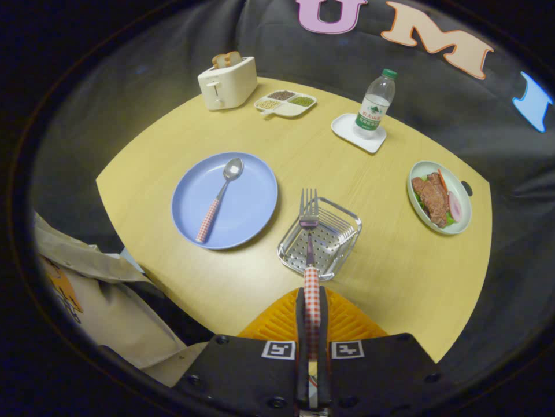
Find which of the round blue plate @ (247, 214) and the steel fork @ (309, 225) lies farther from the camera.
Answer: round blue plate
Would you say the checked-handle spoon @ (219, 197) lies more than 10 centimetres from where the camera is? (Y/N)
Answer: Y.
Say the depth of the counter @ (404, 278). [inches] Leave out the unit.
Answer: 10.3
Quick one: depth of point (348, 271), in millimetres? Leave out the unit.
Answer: 284
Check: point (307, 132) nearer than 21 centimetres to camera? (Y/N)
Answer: N.
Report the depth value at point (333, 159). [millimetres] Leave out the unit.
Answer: 390
